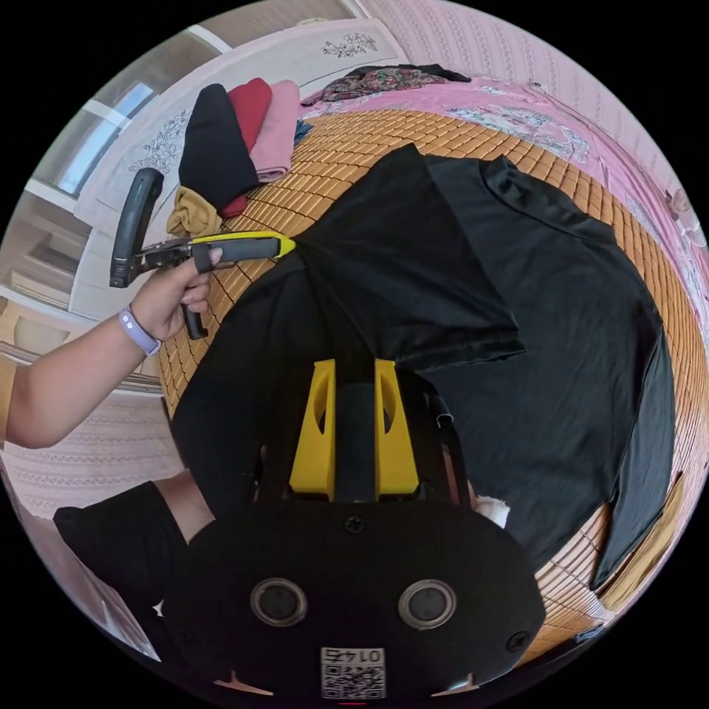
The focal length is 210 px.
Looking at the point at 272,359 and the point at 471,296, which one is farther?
the point at 272,359

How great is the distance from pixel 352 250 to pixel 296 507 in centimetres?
19.9

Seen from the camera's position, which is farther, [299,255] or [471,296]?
[299,255]

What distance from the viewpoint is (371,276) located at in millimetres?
170

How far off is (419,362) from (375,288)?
0.072 m

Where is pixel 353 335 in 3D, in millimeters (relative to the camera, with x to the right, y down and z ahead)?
(-2, -21, 165)

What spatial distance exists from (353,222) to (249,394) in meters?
0.208

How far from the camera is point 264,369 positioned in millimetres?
189

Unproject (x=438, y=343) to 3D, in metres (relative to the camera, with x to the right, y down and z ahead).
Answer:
(0.060, -0.013, 0.144)

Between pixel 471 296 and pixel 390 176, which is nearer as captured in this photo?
pixel 471 296

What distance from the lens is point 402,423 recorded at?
7.7 cm

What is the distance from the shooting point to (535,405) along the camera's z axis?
113 mm

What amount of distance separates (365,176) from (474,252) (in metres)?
0.171

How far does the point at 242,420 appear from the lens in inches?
7.47

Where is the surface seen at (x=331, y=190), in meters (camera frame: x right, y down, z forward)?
(-0.032, -0.221, 0.214)

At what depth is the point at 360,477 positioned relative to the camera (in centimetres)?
14.3

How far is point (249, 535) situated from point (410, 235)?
0.726ft

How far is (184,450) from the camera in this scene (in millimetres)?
227

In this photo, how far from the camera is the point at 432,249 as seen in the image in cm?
15.9

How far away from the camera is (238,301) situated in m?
0.219

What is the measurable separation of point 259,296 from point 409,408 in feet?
0.665
